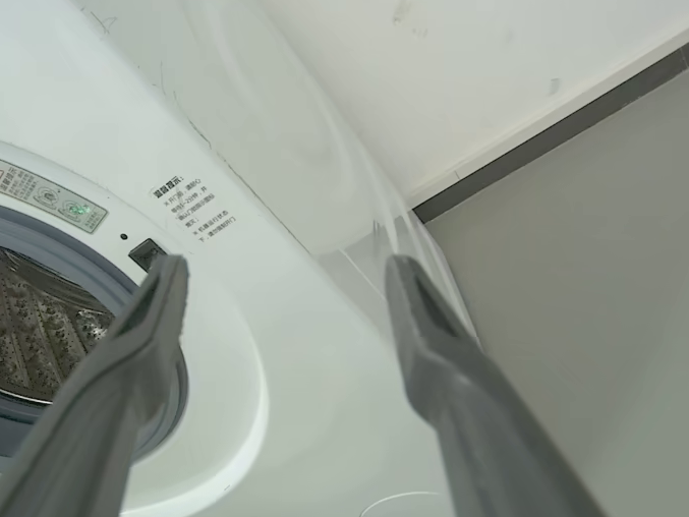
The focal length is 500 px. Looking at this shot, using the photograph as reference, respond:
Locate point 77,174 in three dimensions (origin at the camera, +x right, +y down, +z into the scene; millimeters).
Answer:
(-162, -51, 284)

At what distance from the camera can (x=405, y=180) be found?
3.252 ft

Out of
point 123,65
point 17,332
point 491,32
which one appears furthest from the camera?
point 491,32

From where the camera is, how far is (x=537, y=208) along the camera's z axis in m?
0.88

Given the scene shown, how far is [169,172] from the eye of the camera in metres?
0.29

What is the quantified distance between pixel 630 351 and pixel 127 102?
0.61 meters

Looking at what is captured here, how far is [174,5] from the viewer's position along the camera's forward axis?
0.36m

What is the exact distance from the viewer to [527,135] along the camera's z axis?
36.79 inches

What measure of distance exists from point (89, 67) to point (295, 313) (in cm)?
20.7

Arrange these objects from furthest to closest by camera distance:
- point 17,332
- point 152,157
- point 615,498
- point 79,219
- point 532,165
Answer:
point 532,165
point 17,332
point 615,498
point 79,219
point 152,157

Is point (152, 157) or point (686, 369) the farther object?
point (686, 369)

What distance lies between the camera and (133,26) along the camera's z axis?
0.899 ft

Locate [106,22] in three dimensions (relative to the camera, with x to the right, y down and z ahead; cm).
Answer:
(-12.6, -12.6, 24.7)

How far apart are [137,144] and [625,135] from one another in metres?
0.84

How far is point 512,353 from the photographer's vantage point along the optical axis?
2.360 ft

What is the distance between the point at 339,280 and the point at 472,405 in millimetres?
282

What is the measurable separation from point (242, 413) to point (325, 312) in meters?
0.16

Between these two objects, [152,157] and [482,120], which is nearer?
[152,157]

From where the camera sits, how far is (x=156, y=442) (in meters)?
0.47

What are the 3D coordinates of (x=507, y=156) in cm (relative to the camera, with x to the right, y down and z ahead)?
(29.6, -19.1, 96.3)

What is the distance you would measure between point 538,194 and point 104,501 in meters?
0.93

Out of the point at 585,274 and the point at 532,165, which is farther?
the point at 532,165

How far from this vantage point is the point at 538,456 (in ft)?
0.23
